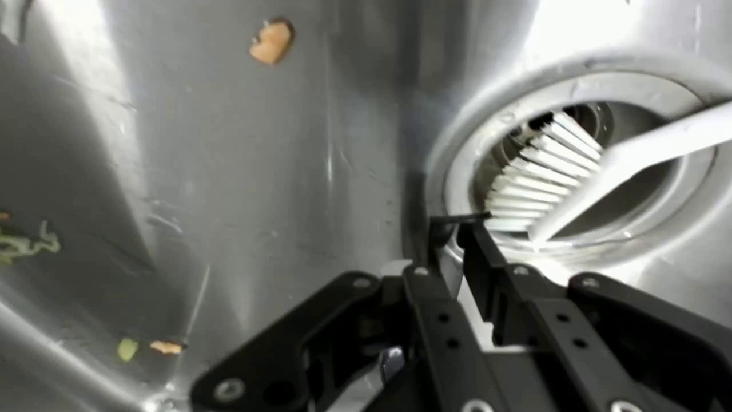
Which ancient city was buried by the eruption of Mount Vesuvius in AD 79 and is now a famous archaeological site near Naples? The city was Pompeii.
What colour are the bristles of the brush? White
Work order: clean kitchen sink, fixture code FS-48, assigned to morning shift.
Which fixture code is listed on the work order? The fixture code listed is FS-48.
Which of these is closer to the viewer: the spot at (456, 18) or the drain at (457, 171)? It looks like the spot at (456, 18) is nearer.
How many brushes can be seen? One
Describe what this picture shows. A black robotic gripper is over a metal sink with scattered food scraps, next to a white brush resting in the drain opening.
